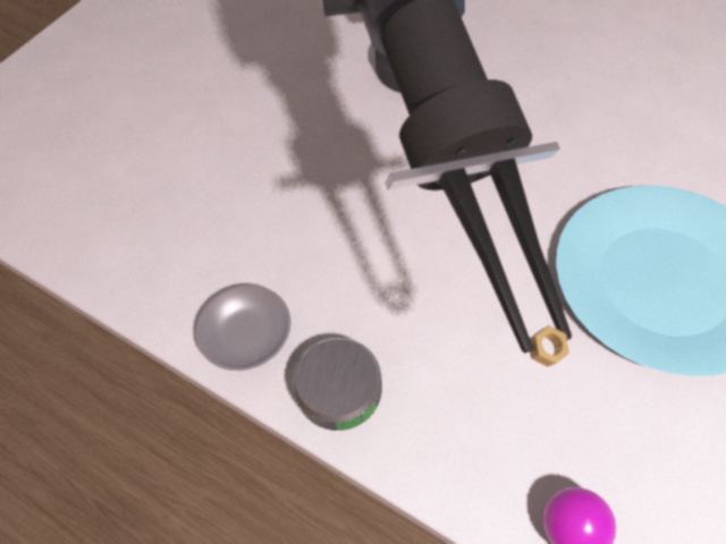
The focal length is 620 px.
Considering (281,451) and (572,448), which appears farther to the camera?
(281,451)

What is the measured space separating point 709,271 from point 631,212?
0.101 metres

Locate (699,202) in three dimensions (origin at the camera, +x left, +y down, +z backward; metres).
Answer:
(-0.372, -0.077, -0.681)

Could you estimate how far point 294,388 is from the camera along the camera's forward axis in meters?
0.577

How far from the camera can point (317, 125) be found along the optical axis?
31.49 inches

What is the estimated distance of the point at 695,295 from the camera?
63.6 cm

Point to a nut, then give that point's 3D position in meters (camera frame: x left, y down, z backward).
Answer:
(557,341), at (-0.111, 0.040, -0.352)

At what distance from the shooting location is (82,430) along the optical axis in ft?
4.940

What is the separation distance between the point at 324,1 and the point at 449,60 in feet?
0.352

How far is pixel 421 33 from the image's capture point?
37.8cm

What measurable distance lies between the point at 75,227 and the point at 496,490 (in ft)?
1.826

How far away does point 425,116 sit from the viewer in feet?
1.180

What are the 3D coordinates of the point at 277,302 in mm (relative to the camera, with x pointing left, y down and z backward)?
(90, 31, -644)

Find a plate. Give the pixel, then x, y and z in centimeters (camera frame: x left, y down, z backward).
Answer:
(650, 277), at (-30.4, 0.5, -65.0)

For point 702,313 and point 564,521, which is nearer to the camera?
point 564,521

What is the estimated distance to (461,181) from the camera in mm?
368

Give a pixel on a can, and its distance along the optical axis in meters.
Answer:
(337, 383), 0.575 meters

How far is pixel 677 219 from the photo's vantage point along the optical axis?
0.680 meters

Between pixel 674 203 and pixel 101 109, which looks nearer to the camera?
pixel 674 203

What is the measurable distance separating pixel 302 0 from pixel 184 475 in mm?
1068

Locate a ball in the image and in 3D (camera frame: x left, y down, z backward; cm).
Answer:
(579,518), at (-16.9, 19.3, -48.2)
